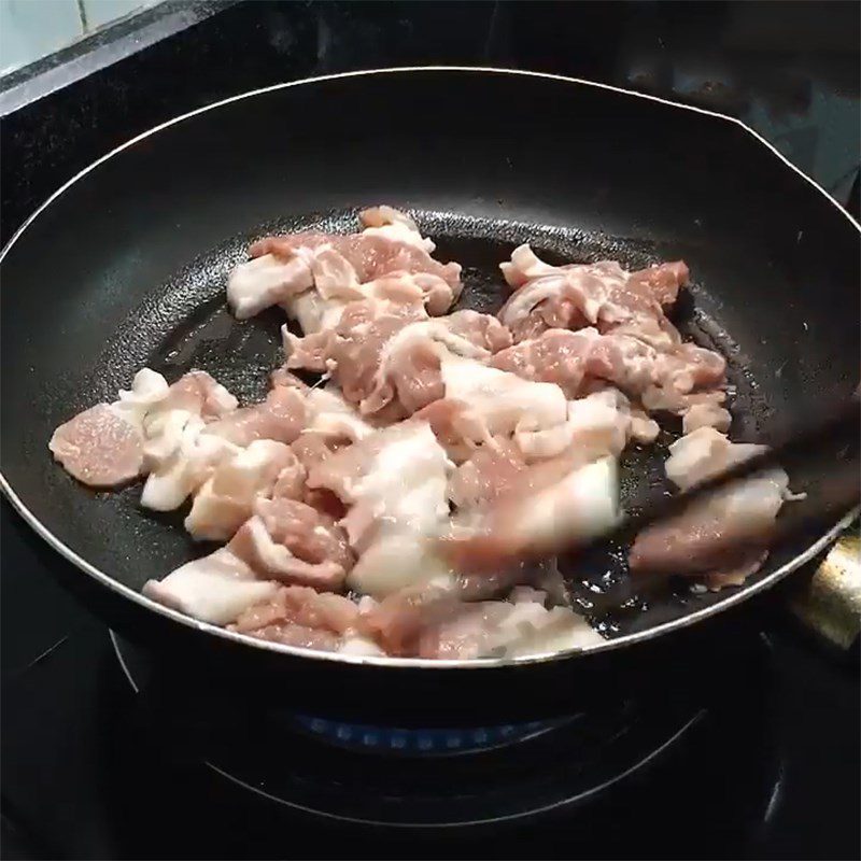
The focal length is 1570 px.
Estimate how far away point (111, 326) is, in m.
0.581
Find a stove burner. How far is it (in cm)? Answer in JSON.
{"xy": [429, 759], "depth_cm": 46.4}
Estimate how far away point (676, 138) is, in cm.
62.4
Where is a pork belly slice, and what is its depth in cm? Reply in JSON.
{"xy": [626, 370], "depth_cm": 55.3}
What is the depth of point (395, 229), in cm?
60.8
